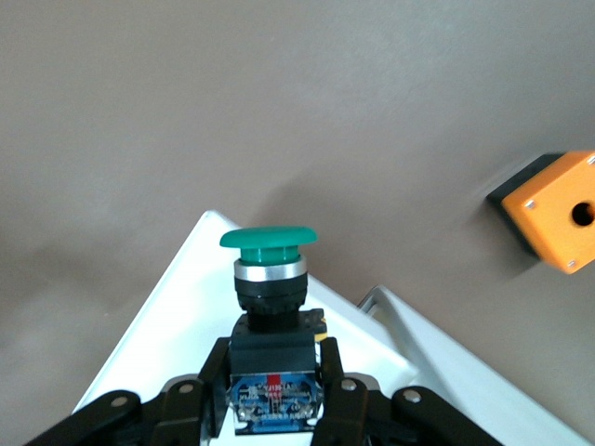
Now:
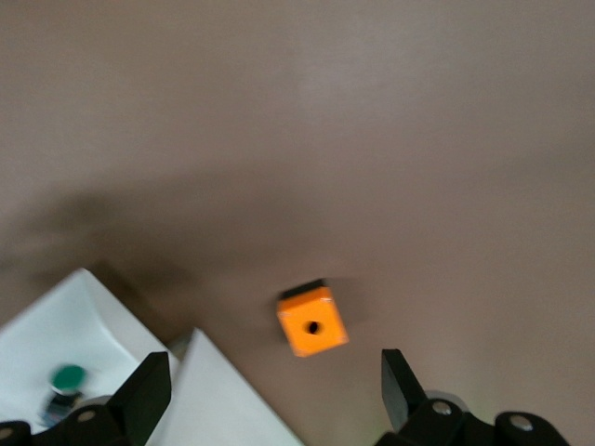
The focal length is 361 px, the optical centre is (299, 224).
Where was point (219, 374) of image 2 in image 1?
[444, 341]
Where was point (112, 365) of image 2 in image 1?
hidden
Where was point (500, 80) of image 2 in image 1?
out of view
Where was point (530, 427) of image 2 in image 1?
on the gripper
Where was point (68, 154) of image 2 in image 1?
[149, 86]
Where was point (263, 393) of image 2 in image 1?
[499, 367]
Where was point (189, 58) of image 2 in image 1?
out of view
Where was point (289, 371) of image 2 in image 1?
[530, 320]
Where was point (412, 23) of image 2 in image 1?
out of view
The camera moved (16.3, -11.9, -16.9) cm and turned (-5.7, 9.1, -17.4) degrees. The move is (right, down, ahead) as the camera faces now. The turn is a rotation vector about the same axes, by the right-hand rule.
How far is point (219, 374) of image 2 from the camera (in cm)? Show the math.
Same point in image 1: (444, 341)
Lens distortion: small
With the camera's turn undone = (444, 341) rotated by (5.7, -9.1, 17.4) degrees = (346, 326)
Shift in x = 346 - 219 = 127 px
Pixels from centre = 346 - 299 = 47 px
Depth = (focal length · move right - pixels from centre · move ahead) / shift = (361 · 16.3 - 47 · (-16.9)) / 127 = (5884.3 - (-794.3)) / 127 = 6678.6 / 127 = 52.6 cm
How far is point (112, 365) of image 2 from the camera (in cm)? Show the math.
Same point in image 1: hidden, so can't triangulate
Depth ≈ 48.7 cm
